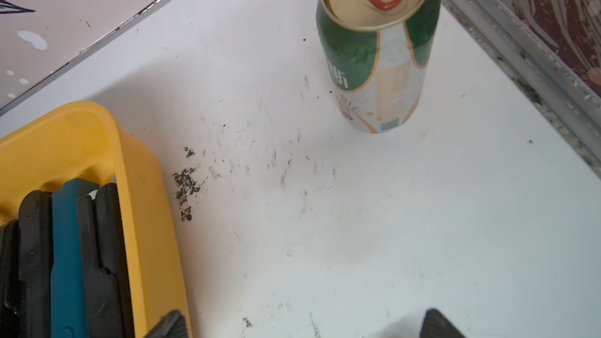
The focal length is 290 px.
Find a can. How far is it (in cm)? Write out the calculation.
Position in the image: (378, 6)
Edge pixels: (316, 22), (432, 42)
Apparent size = √((432 − 316)² + (42 − 22)²) = 118 px
Real size ≈ 6.0 cm
Depth = focal length × real size / apparent size = 290 × 6.0 / 118 = 14.7 cm
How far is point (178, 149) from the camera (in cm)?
28.4
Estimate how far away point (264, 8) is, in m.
0.307
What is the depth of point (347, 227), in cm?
22.6
